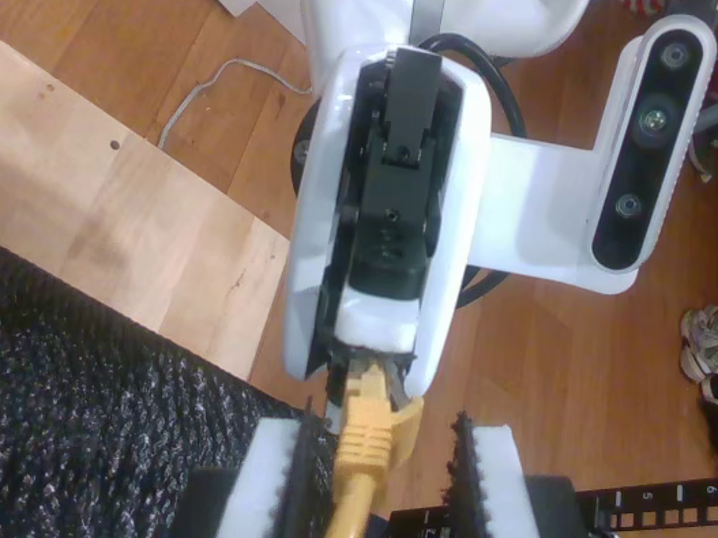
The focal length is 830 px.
Check if the spot at pixel [36, 154] is closer to camera than the spot at pixel [7, 7].
Yes.

Estimate the distance between the camera and the spot at pixel [715, 309]. In m, please. Tell me briefly.
I'd say 3.14 m.

I want to know how far the spot at pixel [262, 101] is from the camera. In m, please. Tell me briefly.
Maybe 2.02 m.

What depth does the camera see the spot at pixel [492, 379] at (m)? Tell me briefly.
It's roughly 2.25 m from the lens.

Between the spot at pixel [44, 55] and the spot at pixel [567, 345], which is nearer the lens? Tell me briefly.
Closer: the spot at pixel [44, 55]

